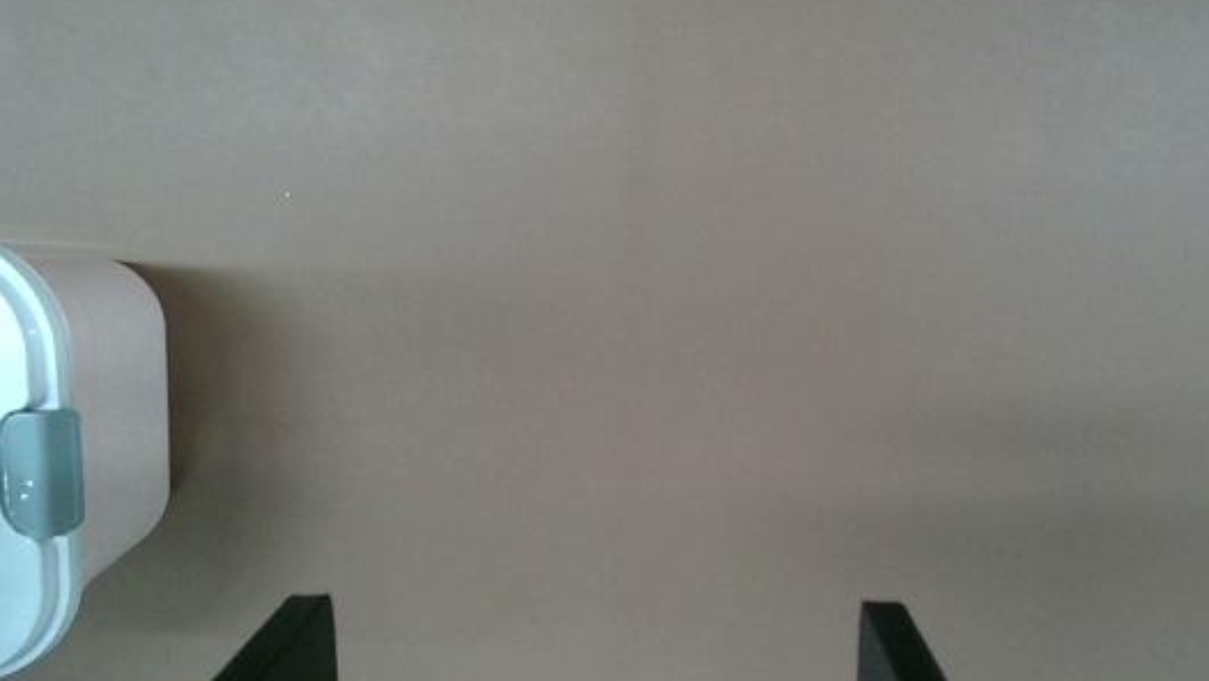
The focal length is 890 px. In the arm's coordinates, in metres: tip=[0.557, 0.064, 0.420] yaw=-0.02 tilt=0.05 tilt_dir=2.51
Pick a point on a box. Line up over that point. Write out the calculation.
Box: pixel (44, 343)
Spot straight below the gripper: (667, 334)
Gap right in the picture ≈ -0.312 m
Gap up in the picture ≈ 0.015 m
Picture right, in the arm's axes = (cos(yaw), sin(yaw)) = (cos(-0.02), sin(-0.02)) = (1.000, -0.020)
Picture up, in the arm's axes = (-sin(yaw), cos(yaw)) = (0.020, 1.000)
Move = gap right × picture right + gap up × picture up = -0.312 × (1.000, -0.020) + 0.015 × (0.020, 1.000) = (-0.312, 0.021) m
New position = tip + move = (0.557, 0.064) + (-0.312, 0.021) = (0.245, 0.085) m
Distance to move = √((-0.312)² + 0.021²) = 0.313 m
Lined up before the move (within 0.02 m)? 0.313 ≥ 0.02, so no
